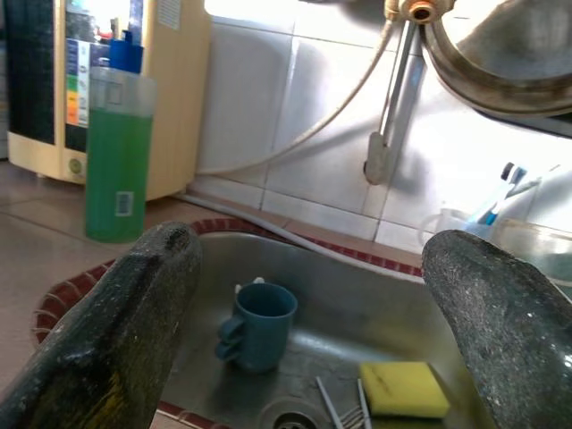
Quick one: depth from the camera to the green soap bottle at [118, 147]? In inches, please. 13.9 in.
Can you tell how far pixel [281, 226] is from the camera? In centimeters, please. 54.9 cm.
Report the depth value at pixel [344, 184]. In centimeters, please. 56.4 cm.
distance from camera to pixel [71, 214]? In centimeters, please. 42.2 cm.
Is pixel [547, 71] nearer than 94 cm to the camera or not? Yep.
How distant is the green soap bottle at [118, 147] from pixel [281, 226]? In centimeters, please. 26.6 cm.
